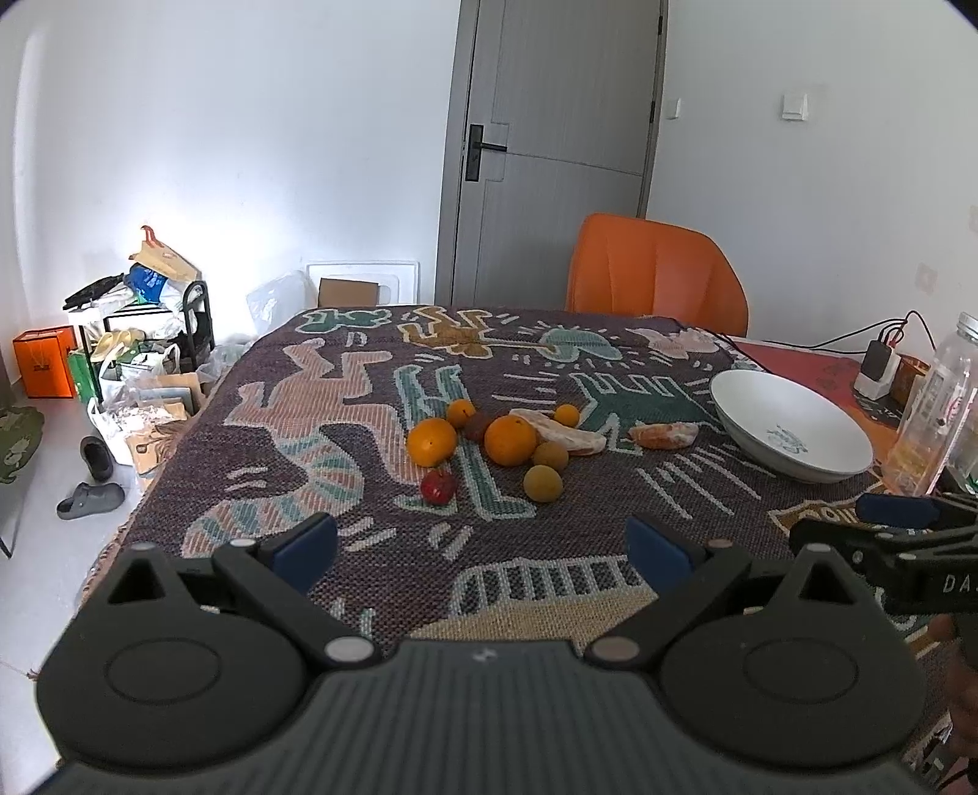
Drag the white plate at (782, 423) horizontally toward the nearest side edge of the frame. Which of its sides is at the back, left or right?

left

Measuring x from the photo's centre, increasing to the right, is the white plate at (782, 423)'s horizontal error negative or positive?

positive

